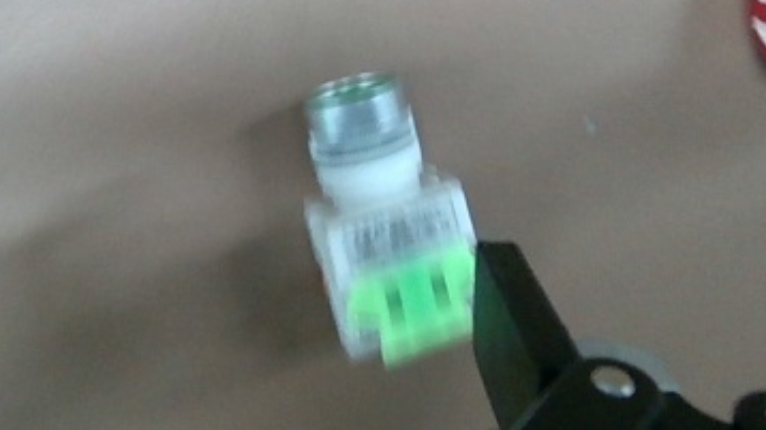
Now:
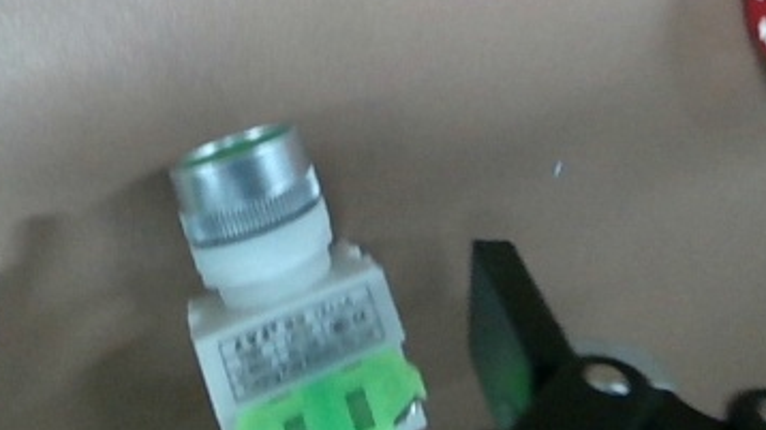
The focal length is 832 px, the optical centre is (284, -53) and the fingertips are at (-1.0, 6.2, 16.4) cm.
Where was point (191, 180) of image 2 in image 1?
[318, 111]
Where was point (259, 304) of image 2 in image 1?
[371, 211]
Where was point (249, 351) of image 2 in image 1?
[363, 243]
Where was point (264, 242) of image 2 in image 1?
[375, 167]
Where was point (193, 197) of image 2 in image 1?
[320, 131]
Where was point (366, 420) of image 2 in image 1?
[445, 299]
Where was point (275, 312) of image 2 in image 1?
[383, 216]
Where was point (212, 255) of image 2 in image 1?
[332, 173]
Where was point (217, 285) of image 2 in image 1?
[334, 195]
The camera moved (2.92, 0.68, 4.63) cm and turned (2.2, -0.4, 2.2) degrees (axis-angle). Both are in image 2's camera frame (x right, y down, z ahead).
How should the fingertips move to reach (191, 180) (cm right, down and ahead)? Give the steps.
Match in image 1: (318, 111)
Lens distortion: small
Without the rotation = (318, 111) rotated by (-2.2, 0.4, -2.2) degrees = (331, 143)
Parallax in x = 331 - 191 = 140 px
Pixels from centre = 331 - 284 = 47 px
Depth = (focal length × move right - pixels from centre × move ahead) / parallax = (832 × 2.92 - 47 × 4.63) / 140 = (2429.44 - 217.61) / 140 = 2211.83 / 140 = 15.8 cm
Right of the camera = (x - centre x) × depth / focal length = (191 - 284) × 15.8 / 832 = -1.8 cm
Down from the camera = (y - centre y) × depth / focal length = (180 - (-53)) × 15.8 / 832 = 4.4 cm
From the fingertips = (right, down, depth) - fingertips = (-1.8, 4.4, 15.8) - (-1.0, 6.2, 16.4) = (-0.8, -1.8, -0.6) cm
Between the fingers? no
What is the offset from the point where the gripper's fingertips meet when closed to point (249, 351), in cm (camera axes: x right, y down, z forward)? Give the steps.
Match in image 1: (363, 243)
Lens distortion: small
Without the rotation = (363, 243) rotated by (-2.2, 0.4, -2.2) degrees = (382, 276)
Parallax in x = 382 - 249 = 133 px
Pixels from centre = 382 - 284 = 98 px
Depth = (focal length × move right - pixels from centre × move ahead) / parallax = (832 × 2.92 - 98 × 4.63) / 133 = (2429.44 - 453.74) / 133 = 1975.7 / 133 = 14.9 cm
Right of the camera = (x - centre x) × depth / focal length = (249 - 284) × 14.9 / 832 = -0.6 cm
Down from the camera = (y - centre y) × depth / focal length = (351 - (-53)) × 14.9 / 832 = 7.2 cm
From the fingertips = (right, down, depth) - fingertips = (-0.6, 7.2, 14.9) - (-1.0, 6.2, 16.4) = (0.4, 1.0, -1.5) cm
Between the fingers? yes
